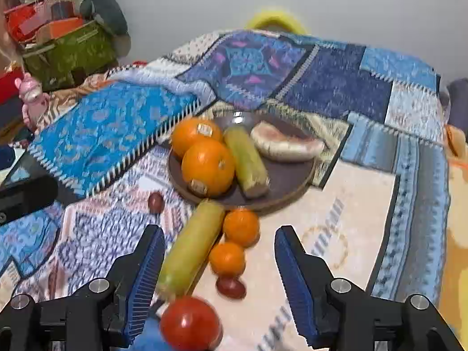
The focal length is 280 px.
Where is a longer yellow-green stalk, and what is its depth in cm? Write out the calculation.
Position in the image: (192, 248)
Opposite edges: (173, 242), (207, 260)
Size in the image = sqrt((207 - 173)^2 + (260 - 242)^2) = 38 px
Physical size: about 3.6 cm
Distance from the camera = focal length * physical size / size in the image = 280 * 3.6 / 38 = 26.5 cm
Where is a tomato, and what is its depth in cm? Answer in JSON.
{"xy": [190, 324], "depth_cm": 18.3}
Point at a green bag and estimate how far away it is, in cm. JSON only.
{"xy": [69, 53], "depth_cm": 125.7}
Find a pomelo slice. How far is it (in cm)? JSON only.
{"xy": [286, 143], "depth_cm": 34.4}
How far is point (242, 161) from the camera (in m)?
0.32
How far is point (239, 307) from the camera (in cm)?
22.5
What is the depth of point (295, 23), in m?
1.22
